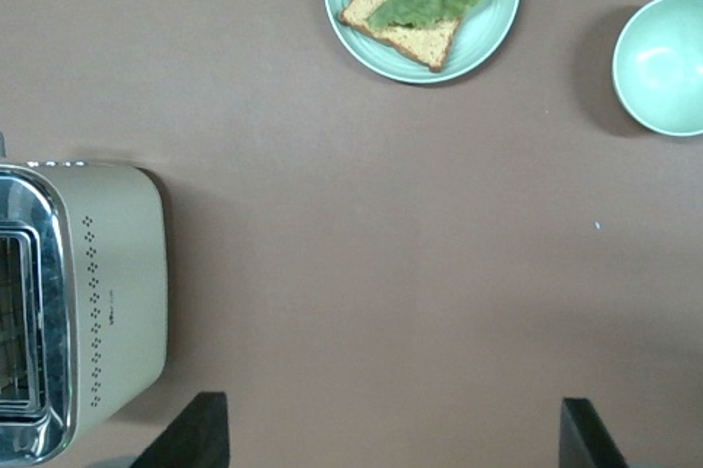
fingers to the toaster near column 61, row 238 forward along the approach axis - 28.6 cm
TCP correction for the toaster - Left 28.5 cm and up 1.8 cm
